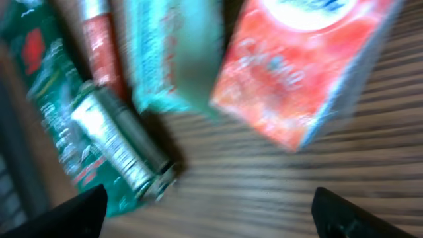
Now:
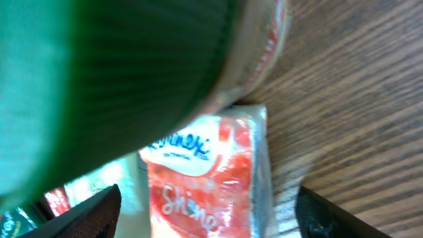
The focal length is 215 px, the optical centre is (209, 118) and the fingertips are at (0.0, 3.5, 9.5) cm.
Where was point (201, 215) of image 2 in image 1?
[285, 70]
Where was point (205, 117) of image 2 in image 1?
out of view
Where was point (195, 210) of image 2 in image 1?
[279, 66]
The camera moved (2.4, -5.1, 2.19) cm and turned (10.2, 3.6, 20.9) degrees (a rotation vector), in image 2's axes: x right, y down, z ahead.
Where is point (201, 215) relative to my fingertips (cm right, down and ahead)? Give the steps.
In image 1: (285, 70)
Lens distortion: small
With the camera's turn undone = (285, 70) rotated by (-10.2, -3.6, -20.9) degrees = (254, 89)
Parallax in y = 89 - 215 = -126 px
Pixels from centre = 89 - 118 = -29 px
Depth = (focal length * move down - pixels from centre * move ahead) / parallax = (215 * (-5.1) - (-29) * 2.19) / (-126) = (-1096.5 - (-63.51)) / (-126) = -1032.99 / (-126) = 8.2 cm
Right of the camera = (x - centre x) * depth / focal length = (201 - 209) * 8.2 / 215 = -0.3 cm
Down from the camera = (y - centre y) * depth / focal length = (215 - 118) * 8.2 / 215 = 3.7 cm
From the fingertips = (right, down, depth) - fingertips = (-0.3, 3.7, 8.2) - (0.0, 3.5, 9.5) = (-0.3, 0.2, -1.3) cm
Between the fingers? yes
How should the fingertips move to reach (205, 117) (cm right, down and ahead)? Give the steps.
In image 1: out of view, so can't triangulate
Depth by eye ~ 8.0 cm
Right of the camera = (x - centre x) * depth / focal length = (205 - 209) * 8.0 / 215 = -0.1 cm
Down from the camera = (y - centre y) * depth / focal length = (117 - 118) * 8.0 / 215 = 0.0 cm
From the fingertips = (right, down, depth) - fingertips = (-0.1, 0.0, 8.0) - (0.0, 3.5, 9.5) = (-0.1, -3.5, -1.5) cm
Between the fingers? no
